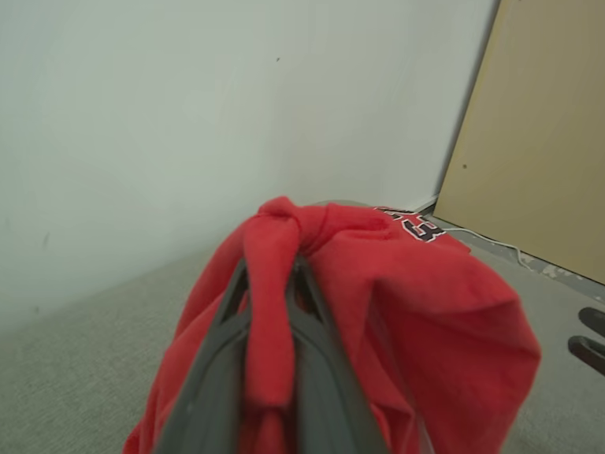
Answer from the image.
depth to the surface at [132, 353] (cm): 29.7
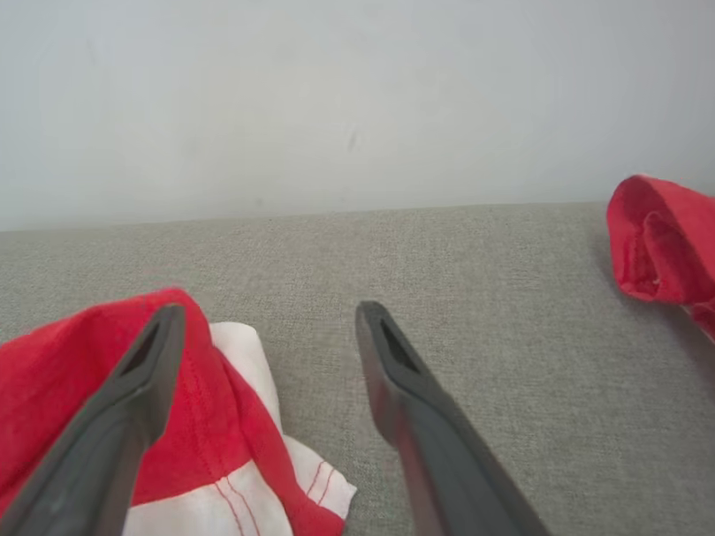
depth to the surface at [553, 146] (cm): 44.2
